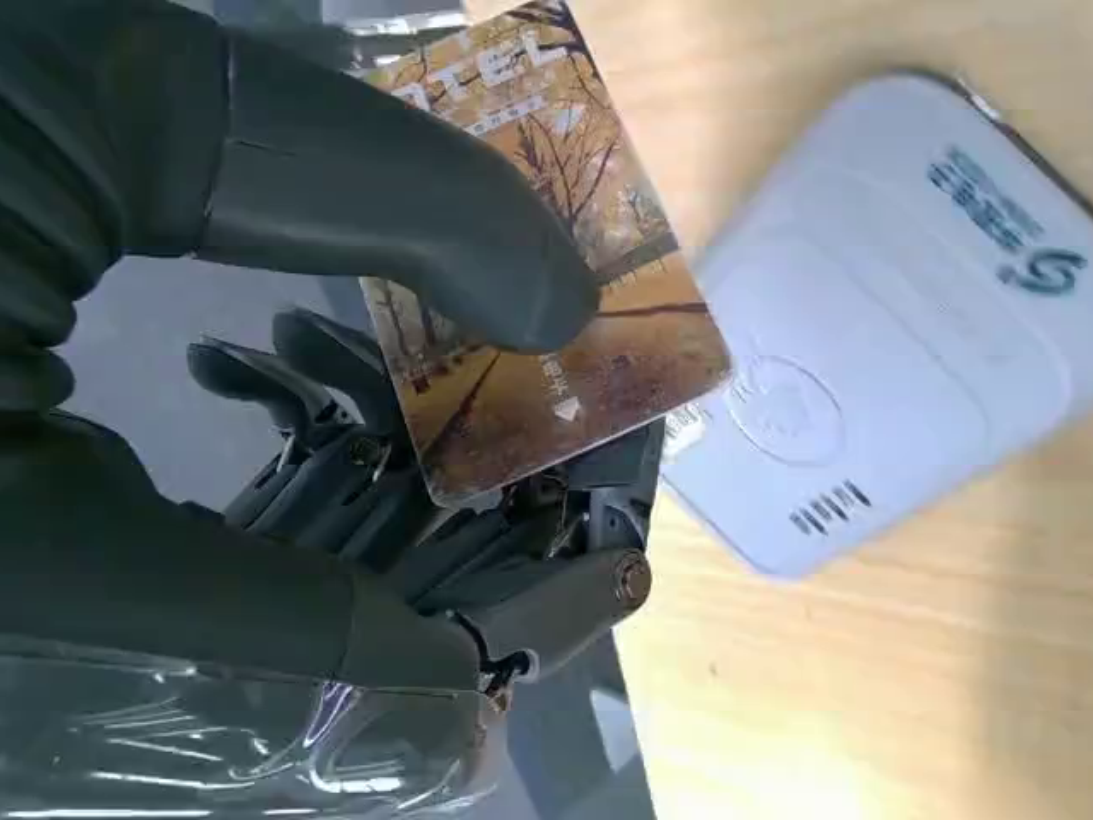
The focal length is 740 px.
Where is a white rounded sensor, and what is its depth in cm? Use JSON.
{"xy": [917, 308], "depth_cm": 17.2}
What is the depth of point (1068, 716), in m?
0.234
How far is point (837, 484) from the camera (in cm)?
20.1
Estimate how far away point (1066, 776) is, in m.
0.244
